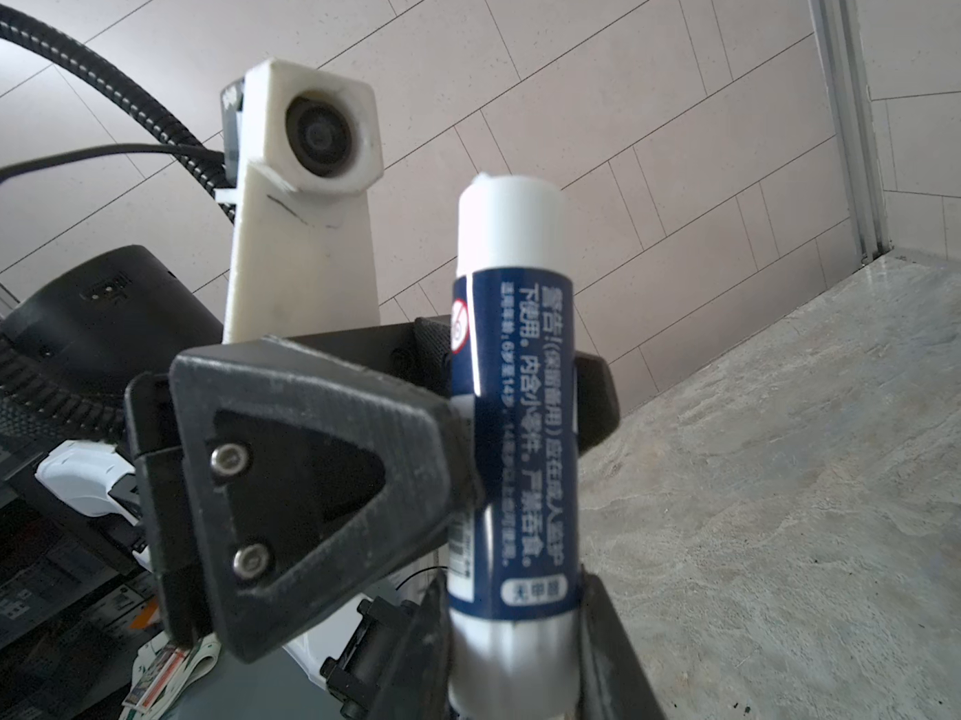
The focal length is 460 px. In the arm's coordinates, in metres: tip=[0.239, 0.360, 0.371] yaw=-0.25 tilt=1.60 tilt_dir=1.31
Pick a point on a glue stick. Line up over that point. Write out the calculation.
Glue stick: at (512, 577)
Spot straight below the gripper: (513, 605)
Gap right in the picture ≈ 0.009 m
Gap up in the picture ≈ -0.011 m, ignoring height (the point only appears above the landing spot because of the viewpoint)
Picture right, in the arm's axes = (cos(yaw), sin(yaw)) = (cos(-0.25), sin(-0.25)) = (0.969, -0.247)
Picture up, in the arm's axes = (-sin(yaw), cos(yaw)) = (0.247, 0.969)
Move = gap right × picture right + gap up × picture up = 0.009 × (0.969, -0.247) + (-0.011) × (0.247, 0.969) = (0.006, -0.013) m
New position = tip + move = (0.239, 0.360) + (0.006, -0.013) = (0.245, 0.347) m
Length of the move = √(0.006² + (-0.013)²) = 0.014 m
Lined up before the move (within 0.02 m)? 0.014 < 0.02, so yes
